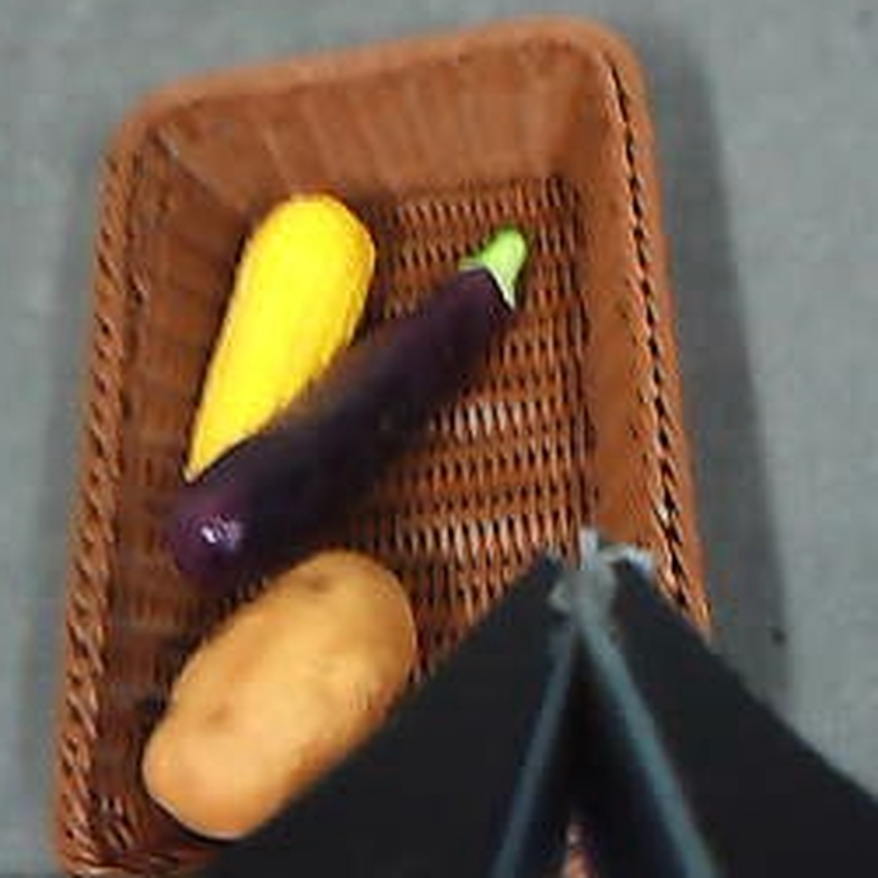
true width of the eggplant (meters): 0.034
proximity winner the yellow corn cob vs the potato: potato
